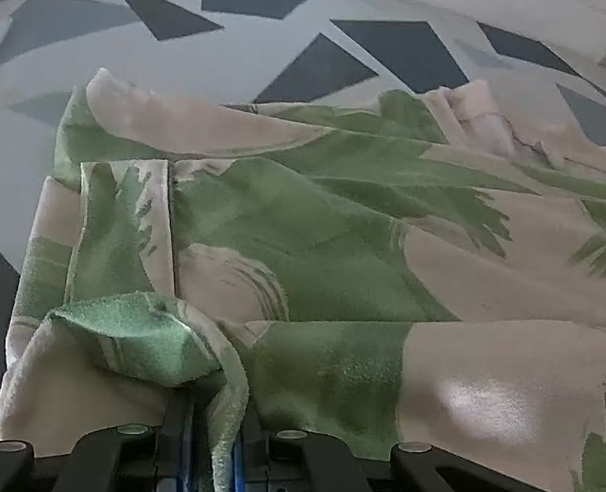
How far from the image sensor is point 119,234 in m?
0.20

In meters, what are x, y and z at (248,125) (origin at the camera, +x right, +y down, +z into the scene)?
(-0.026, -0.059, 0.272)

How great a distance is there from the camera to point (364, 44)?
0.42 metres

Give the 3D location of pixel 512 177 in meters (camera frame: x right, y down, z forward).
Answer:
(0.117, -0.038, 0.298)

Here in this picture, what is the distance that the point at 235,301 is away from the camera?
18.7 centimetres

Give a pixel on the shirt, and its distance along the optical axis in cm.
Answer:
(346, 260), 21.5 cm

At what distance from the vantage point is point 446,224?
0.25 m

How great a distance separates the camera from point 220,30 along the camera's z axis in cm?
38.2

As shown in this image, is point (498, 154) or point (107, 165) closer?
point (107, 165)

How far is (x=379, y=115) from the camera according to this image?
312 millimetres

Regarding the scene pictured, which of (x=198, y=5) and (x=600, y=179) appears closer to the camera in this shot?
(x=600, y=179)

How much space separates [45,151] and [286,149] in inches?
4.63

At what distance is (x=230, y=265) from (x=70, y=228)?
0.06m

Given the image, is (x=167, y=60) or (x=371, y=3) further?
(x=371, y=3)

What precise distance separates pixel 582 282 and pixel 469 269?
6.7cm

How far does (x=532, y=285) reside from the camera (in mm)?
230

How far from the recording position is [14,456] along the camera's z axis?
0.259 feet

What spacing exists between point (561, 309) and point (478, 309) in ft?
0.15
